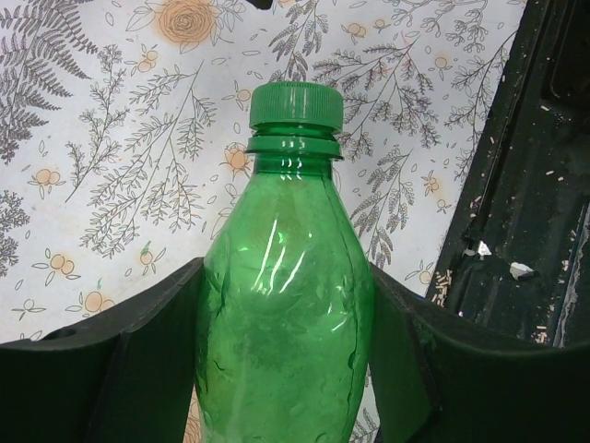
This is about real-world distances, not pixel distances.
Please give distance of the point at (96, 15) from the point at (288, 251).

0.278 meters

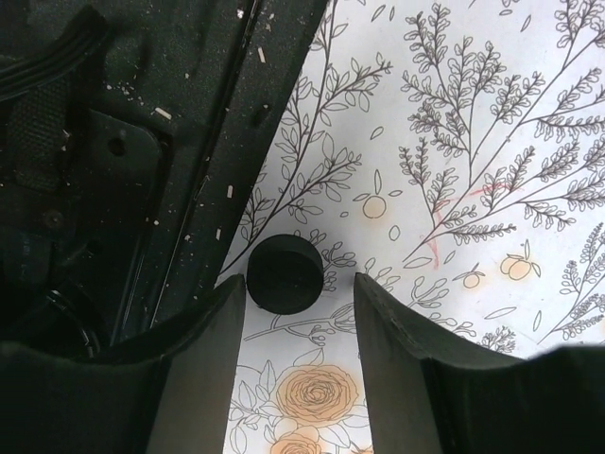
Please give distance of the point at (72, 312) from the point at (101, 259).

0.023 meters

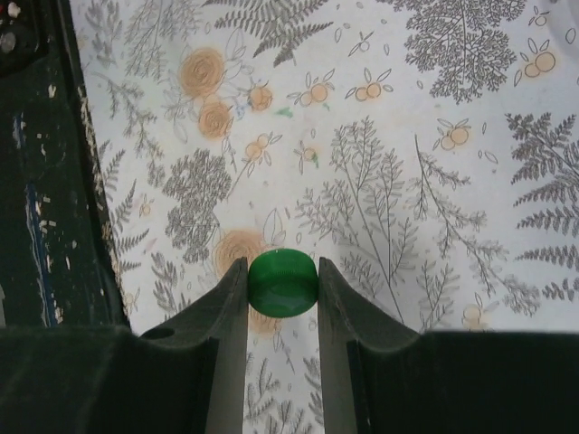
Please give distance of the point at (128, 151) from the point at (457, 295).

0.268 meters

